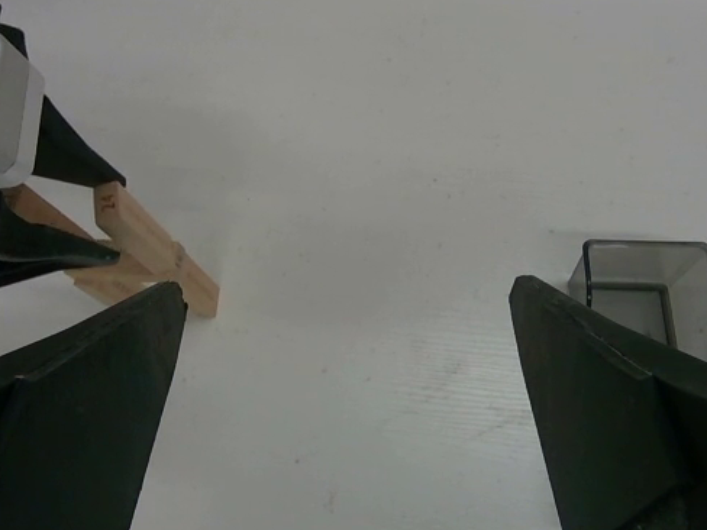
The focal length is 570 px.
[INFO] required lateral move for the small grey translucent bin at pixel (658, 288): right
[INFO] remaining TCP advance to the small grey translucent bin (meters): 0.143
